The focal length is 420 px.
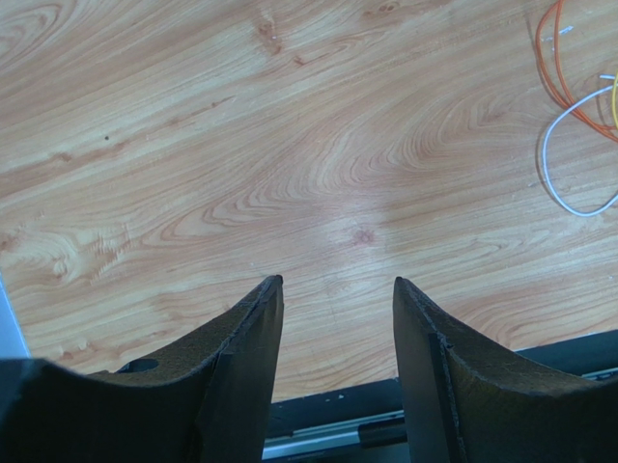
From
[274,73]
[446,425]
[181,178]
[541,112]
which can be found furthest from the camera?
[181,178]

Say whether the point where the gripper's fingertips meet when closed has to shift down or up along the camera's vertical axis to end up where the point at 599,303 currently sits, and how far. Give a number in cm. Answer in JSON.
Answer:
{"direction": "down", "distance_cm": 3.2}

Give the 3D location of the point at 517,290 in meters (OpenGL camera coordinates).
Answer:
(0.154, -0.044, -0.296)

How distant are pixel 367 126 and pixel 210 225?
0.496 ft

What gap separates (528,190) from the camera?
0.285 metres

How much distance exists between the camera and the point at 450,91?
29.1 centimetres

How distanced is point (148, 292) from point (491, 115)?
1.040 feet

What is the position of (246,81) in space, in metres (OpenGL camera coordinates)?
(-0.048, 0.117, -0.330)

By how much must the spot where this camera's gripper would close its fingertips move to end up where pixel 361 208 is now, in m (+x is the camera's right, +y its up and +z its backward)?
(0.030, 0.037, -0.170)

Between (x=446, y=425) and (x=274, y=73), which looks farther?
(x=274, y=73)

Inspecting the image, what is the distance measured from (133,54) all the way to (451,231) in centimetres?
29.2

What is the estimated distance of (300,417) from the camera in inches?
14.50

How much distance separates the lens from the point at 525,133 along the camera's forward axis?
0.921ft

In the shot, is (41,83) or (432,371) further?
(41,83)

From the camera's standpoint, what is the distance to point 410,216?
30.9cm

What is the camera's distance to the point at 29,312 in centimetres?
41.6

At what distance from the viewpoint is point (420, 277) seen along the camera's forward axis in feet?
1.028

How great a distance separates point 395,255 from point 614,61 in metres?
0.198

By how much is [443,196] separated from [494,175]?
0.127 feet

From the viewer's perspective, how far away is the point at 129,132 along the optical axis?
362 millimetres

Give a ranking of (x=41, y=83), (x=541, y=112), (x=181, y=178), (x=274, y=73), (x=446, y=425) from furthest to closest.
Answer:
1. (x=41, y=83)
2. (x=181, y=178)
3. (x=274, y=73)
4. (x=541, y=112)
5. (x=446, y=425)

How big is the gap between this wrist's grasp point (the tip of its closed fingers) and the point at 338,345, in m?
0.204

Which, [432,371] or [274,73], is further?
[274,73]

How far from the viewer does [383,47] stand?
0.982ft

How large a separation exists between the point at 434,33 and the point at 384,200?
0.404 feet

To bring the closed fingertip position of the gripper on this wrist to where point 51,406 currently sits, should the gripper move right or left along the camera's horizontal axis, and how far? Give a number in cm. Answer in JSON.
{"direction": "left", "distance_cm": 3.2}

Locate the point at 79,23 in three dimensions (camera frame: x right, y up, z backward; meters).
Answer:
(-0.190, 0.173, -0.361)
